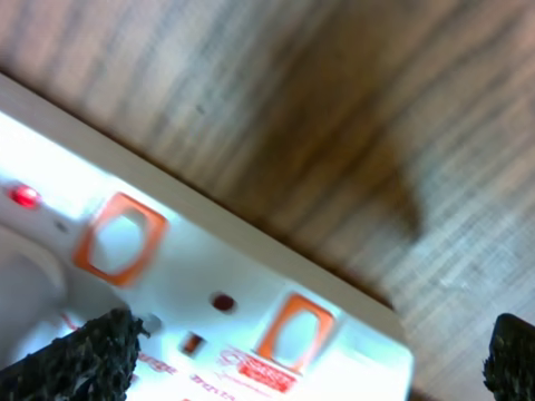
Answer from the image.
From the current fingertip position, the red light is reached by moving 68 millimeters left, 37 millimeters up and 4 millimeters forward.
